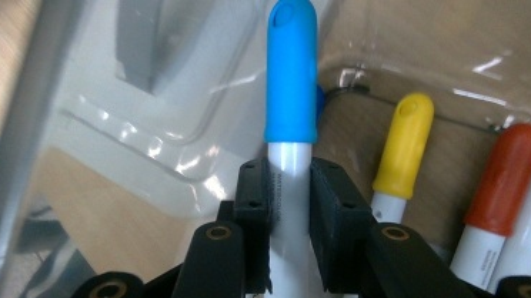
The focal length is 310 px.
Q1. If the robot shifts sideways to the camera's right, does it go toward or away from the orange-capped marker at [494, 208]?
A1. toward

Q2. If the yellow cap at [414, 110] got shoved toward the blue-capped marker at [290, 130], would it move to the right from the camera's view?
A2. no

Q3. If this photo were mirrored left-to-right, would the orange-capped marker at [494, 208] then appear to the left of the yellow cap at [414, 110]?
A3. yes

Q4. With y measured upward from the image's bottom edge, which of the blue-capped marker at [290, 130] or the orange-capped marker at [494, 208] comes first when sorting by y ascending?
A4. the orange-capped marker

